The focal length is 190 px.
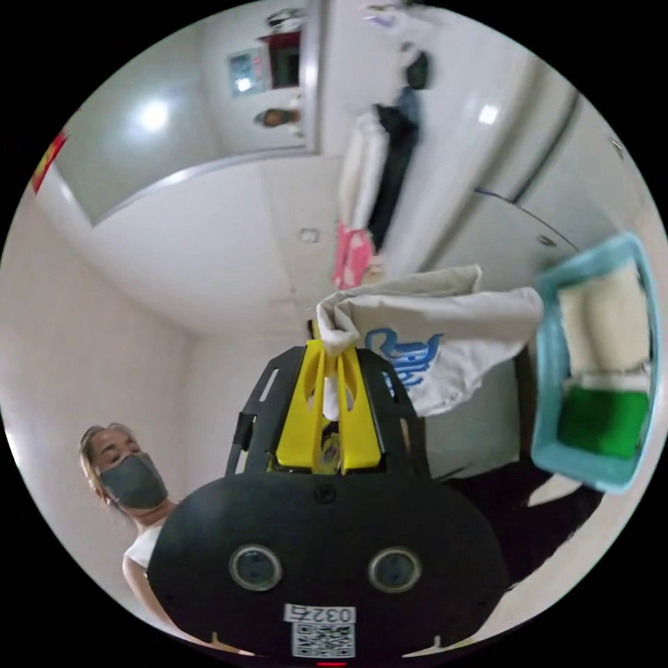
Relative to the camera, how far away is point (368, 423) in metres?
0.069

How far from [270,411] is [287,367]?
2.6cm

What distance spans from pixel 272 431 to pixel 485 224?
18.11 inches

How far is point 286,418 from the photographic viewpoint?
7.0 centimetres

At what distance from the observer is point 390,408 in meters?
0.074

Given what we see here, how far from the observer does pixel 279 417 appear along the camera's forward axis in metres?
0.069

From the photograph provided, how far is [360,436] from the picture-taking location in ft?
0.214

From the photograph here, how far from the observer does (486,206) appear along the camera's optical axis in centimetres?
23.3

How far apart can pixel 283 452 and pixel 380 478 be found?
0.108 feet

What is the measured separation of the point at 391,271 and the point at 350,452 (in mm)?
569

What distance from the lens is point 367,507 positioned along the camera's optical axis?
0.040 m

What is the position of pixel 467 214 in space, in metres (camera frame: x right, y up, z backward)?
(0.242, 0.227, -0.260)

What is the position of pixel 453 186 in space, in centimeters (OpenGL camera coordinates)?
(19.9, 25.5, -22.9)

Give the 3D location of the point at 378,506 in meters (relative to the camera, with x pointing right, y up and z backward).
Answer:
(0.012, -0.045, -0.040)

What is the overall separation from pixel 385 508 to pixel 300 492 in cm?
2.4

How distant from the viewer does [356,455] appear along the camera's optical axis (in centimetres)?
5.9

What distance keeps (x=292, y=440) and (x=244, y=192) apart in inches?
35.61

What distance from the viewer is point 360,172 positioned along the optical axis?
0.365 meters
